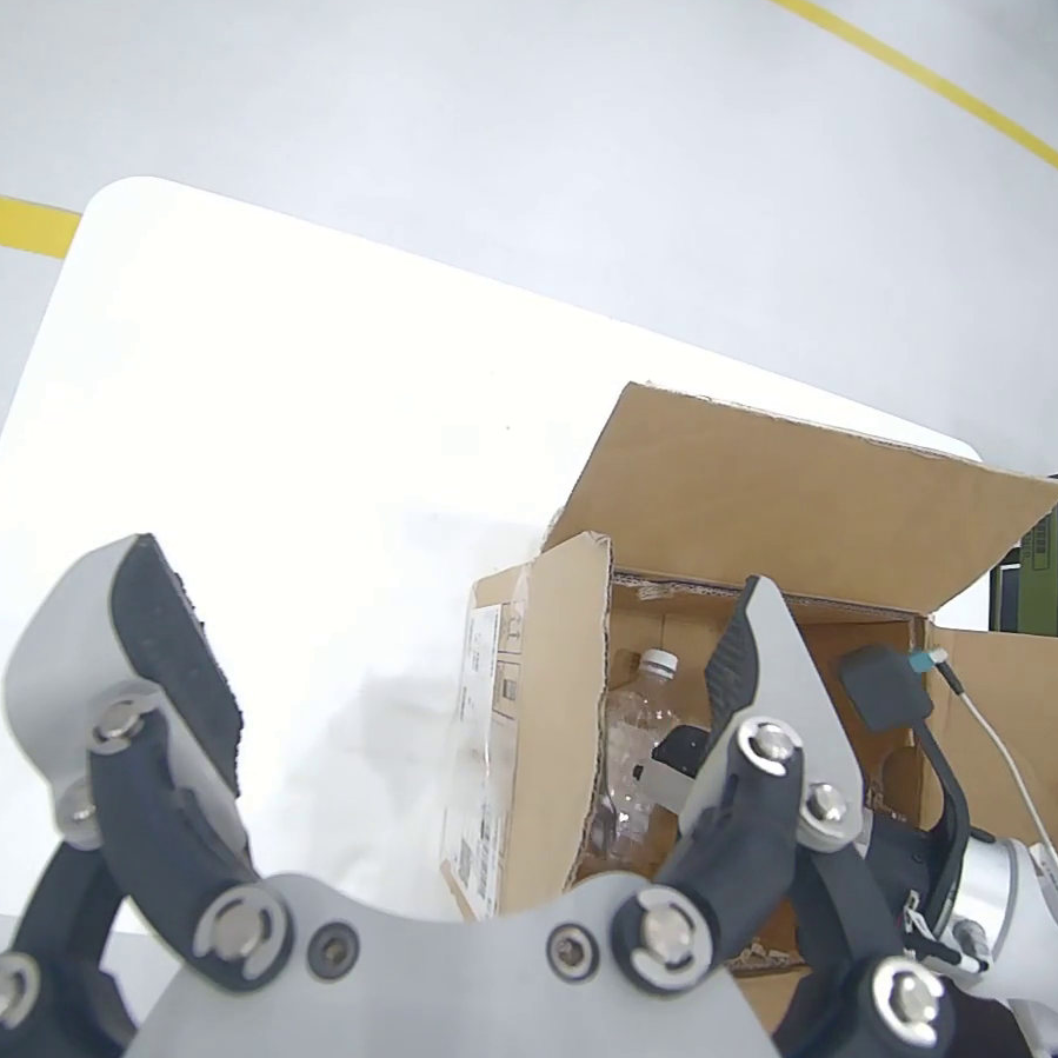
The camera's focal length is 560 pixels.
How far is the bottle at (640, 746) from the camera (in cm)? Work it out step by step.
Actual size ≈ 15.3 cm
Edges: (638, 854), (642, 654)
Size in the image = √((642 - 638)² + (854 - 654)²) = 200 px
Depth = focal length · actual size / size in the image = 560 · 15.3 / 200 = 42.8 cm
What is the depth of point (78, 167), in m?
1.051
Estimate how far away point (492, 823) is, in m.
0.332
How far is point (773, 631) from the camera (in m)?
0.104
